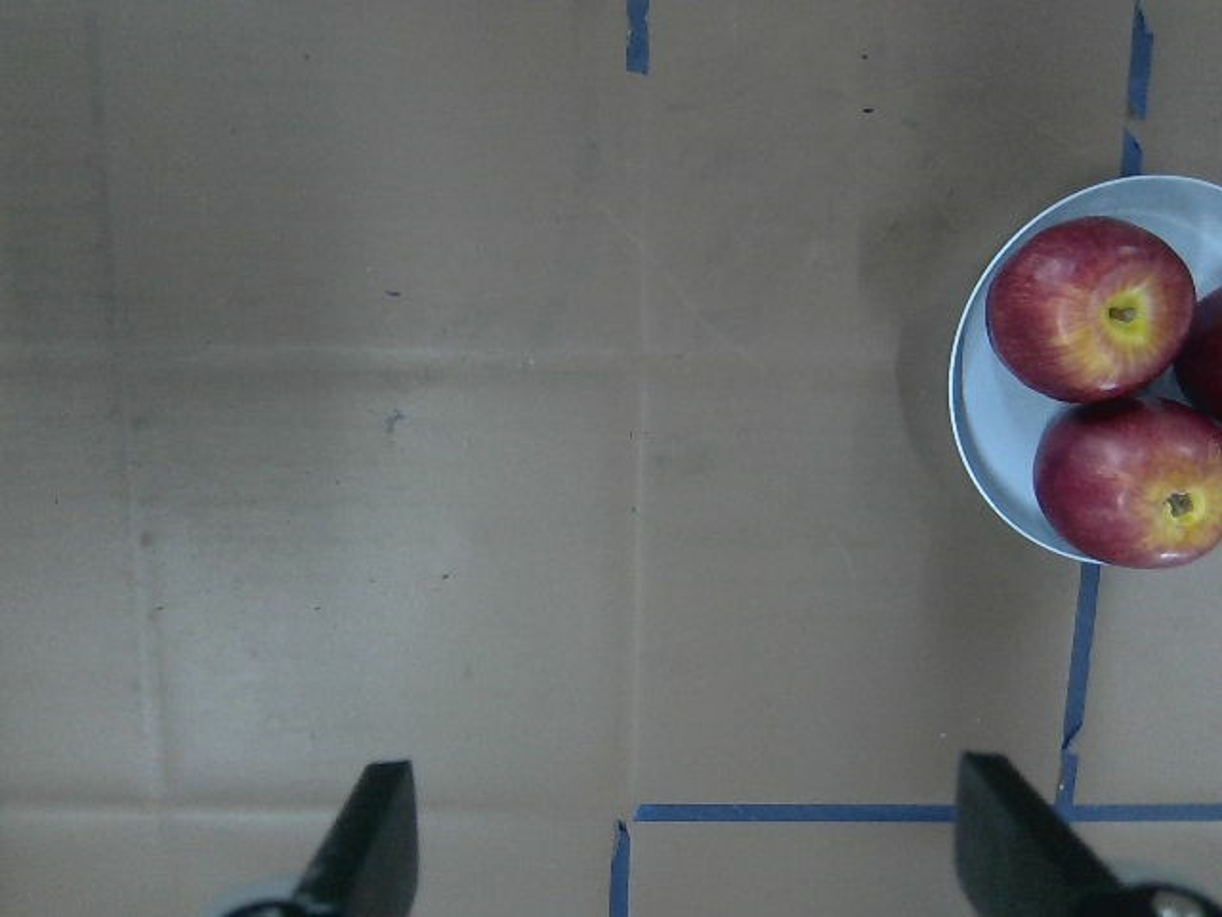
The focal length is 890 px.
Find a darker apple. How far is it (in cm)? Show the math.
Position in the image: (1194, 354)
Edge pixels: (1198, 304), (1198, 405)
Apparent size = 405 − 304 = 101 px
Physical size ≈ 4.6 cm
Depth = focal length × physical size / apparent size = 890 × 4.6 / 101 = 40.5 cm
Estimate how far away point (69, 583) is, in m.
0.442
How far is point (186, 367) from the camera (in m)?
0.425
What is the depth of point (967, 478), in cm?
44.2
